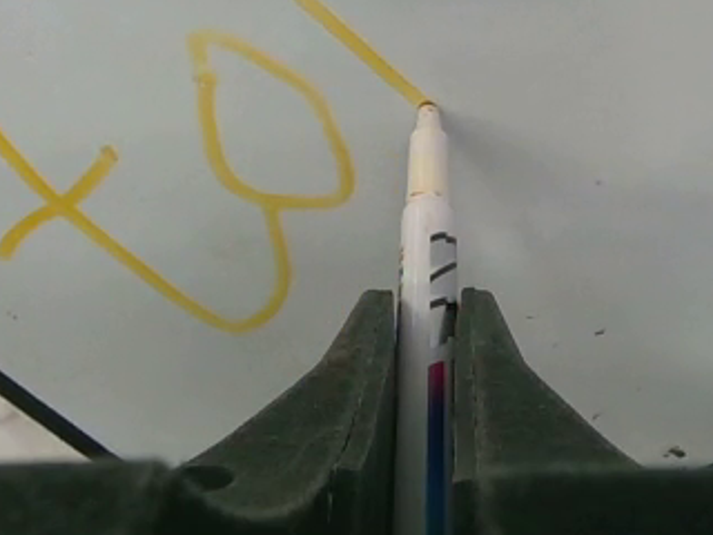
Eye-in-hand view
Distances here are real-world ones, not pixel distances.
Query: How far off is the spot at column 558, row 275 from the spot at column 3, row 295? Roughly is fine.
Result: The distance is about 126 mm.
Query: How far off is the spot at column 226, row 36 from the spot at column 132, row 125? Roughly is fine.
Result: The distance is about 28 mm.
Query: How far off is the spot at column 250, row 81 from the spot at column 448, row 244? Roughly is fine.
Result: The distance is about 54 mm.
